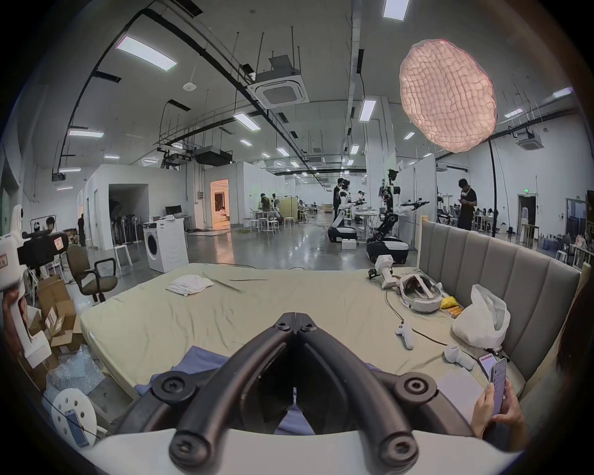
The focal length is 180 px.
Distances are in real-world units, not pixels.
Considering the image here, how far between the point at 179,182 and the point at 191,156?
1.391 metres

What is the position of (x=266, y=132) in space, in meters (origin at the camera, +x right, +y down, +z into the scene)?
(-1.402, -4.901, 7.133)

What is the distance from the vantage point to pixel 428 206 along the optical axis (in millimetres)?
2410

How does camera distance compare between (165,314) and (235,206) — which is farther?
(235,206)

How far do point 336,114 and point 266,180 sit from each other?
14.596 ft

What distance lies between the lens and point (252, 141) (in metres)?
7.750

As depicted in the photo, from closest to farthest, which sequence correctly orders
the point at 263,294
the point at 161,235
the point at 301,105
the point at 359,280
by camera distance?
the point at 263,294 → the point at 359,280 → the point at 161,235 → the point at 301,105

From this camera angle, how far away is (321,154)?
27.362 ft

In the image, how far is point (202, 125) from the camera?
621.6cm

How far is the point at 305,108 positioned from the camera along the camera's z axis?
612.8 centimetres

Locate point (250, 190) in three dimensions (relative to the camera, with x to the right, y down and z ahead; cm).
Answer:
(-214.0, -216.8, 764.1)

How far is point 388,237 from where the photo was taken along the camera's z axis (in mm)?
2854

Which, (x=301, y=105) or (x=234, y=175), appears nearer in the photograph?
(x=301, y=105)

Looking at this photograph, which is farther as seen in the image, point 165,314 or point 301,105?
point 301,105

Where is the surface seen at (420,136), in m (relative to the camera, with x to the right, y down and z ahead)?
(6.274, -5.165, 6.517)

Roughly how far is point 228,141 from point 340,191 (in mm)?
6642

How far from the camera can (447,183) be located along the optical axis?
24.824 ft

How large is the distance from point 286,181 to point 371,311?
7940mm

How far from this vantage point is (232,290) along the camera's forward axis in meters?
0.953

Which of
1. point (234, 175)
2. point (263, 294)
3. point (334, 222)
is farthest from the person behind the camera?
point (234, 175)

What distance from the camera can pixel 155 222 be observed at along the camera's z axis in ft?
7.160

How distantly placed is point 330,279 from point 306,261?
195.2 centimetres

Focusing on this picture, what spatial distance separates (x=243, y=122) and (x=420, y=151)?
926.1 cm
